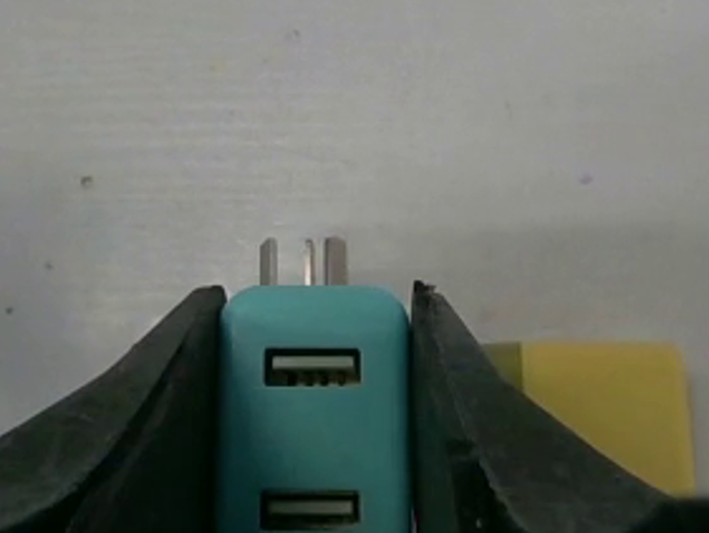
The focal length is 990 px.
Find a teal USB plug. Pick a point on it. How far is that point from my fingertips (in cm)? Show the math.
Where the fingertips would meet: at (318, 322), depth ≈ 14.9 cm
Teal USB plug: at (314, 468), depth ≈ 12.8 cm
Ahead = object depth - fingertip depth = 12.8 - 14.9 = -2.1 cm
Right of the fingertips ≈ 0.0 cm
Down from the fingertips ≈ 1.6 cm
Distance = √(ahead² + right² + down²) = √((-2.1)² + 0.0² + 1.6²) = 2.6 cm
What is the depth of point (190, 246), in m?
0.225
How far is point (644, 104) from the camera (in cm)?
22.6
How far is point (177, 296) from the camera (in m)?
0.223
